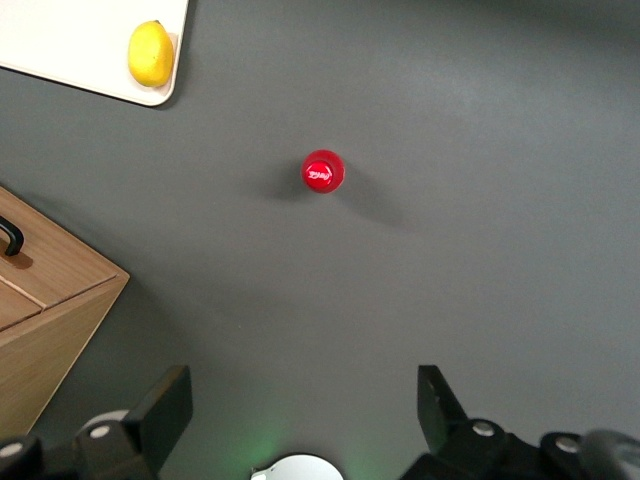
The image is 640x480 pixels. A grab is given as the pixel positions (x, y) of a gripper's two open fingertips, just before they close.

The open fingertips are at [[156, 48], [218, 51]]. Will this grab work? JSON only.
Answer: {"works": false, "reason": "finger_hits_object"}

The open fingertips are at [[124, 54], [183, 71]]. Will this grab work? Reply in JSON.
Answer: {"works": true}

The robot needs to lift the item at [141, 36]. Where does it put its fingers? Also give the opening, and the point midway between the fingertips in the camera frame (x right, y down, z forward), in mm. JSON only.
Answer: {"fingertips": [[124, 56], [186, 57]], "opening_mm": 85, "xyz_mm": [-232, -251, 524]}

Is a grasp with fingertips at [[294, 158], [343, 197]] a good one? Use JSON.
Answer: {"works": true}

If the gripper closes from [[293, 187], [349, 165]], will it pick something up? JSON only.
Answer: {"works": true}

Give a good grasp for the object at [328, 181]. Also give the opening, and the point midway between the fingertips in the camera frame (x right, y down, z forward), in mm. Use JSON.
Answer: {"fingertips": [[296, 159], [345, 192]], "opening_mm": 64, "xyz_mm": [-4, -70, 417]}

